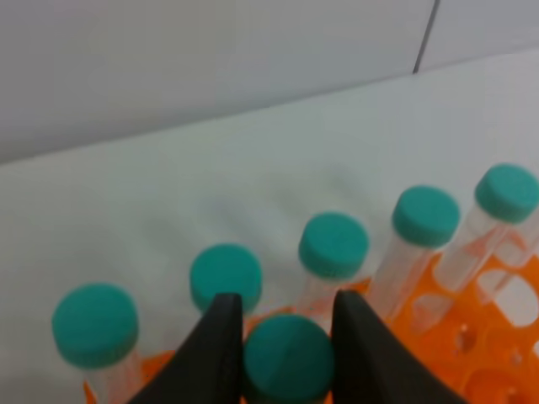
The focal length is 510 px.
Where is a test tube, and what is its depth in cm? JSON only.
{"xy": [288, 358], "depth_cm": 10.6}
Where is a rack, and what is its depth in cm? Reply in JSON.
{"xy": [477, 336], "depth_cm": 21.5}
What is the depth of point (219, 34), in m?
0.314
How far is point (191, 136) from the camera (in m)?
0.341
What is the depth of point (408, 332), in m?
0.230
